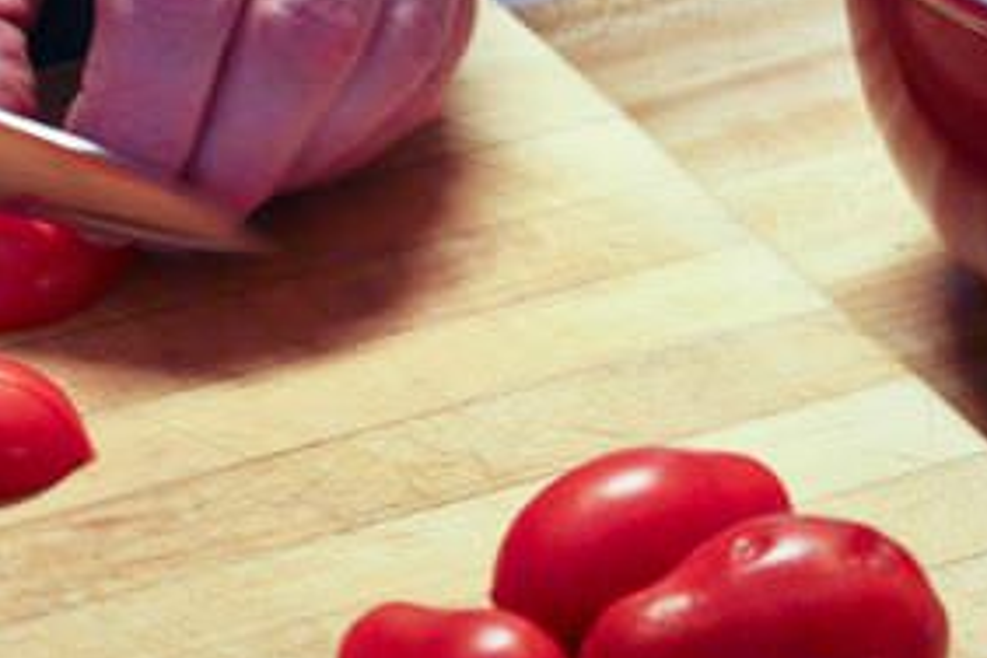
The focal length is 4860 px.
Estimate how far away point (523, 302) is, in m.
0.80
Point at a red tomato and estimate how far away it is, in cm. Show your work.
Pixel: (785, 642)
Opposite edges: (589, 638), (946, 645)
Span in pixels = sqrt((946 - 589)^2 + (645 - 638)^2) = 357 px
Actual span ≈ 5.1 cm
Distance = focal length * actual span / span in pixels = 4860 * 5.1 / 357 = 69.4 cm
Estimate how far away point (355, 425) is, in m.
0.77
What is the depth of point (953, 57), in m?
0.76
